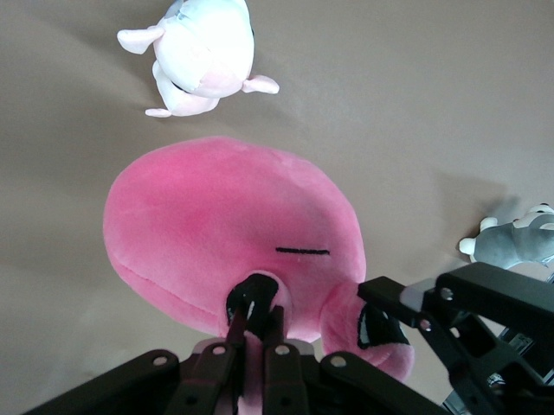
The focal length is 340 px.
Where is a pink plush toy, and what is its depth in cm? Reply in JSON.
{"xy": [218, 220], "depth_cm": 18.6}
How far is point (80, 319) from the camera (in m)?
0.57
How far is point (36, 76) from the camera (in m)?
0.42
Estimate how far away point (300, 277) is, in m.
0.18
